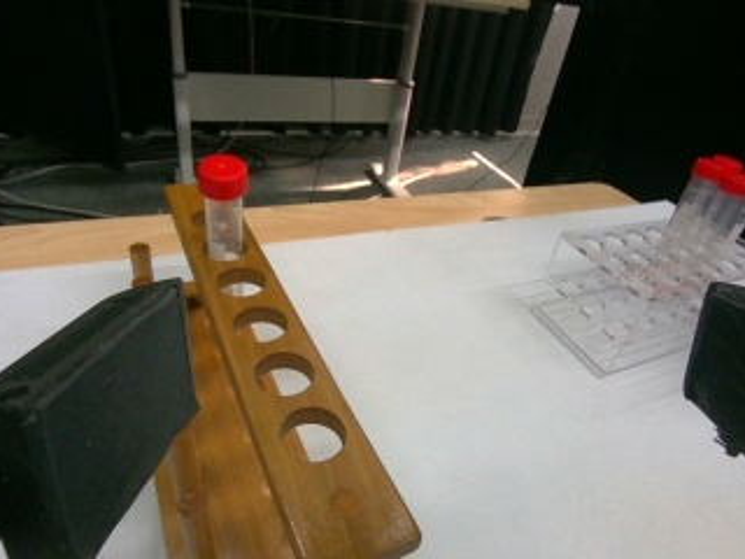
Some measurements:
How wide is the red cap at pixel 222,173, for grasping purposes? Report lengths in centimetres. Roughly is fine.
Measured across, the red cap at pixel 222,173 comes to 2 cm.
